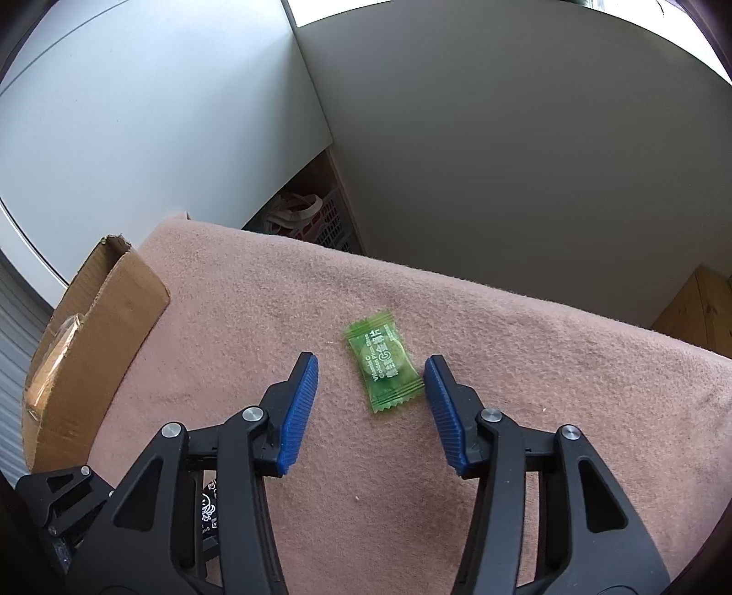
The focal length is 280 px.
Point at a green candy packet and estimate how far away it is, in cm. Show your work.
Location: (383, 367)
Endpoints: (360, 371), (406, 352)
Span in pixels = √((406 - 360)² + (371 - 352)²) = 50 px
Real span ≈ 2.4 cm
Distance = focal length × real span / span in pixels = 280 × 2.4 / 50 = 13.4 cm
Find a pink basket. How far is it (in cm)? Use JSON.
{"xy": [316, 220], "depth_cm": 72.2}
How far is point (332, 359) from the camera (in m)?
0.141
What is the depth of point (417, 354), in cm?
13.2
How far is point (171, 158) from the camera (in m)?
0.333
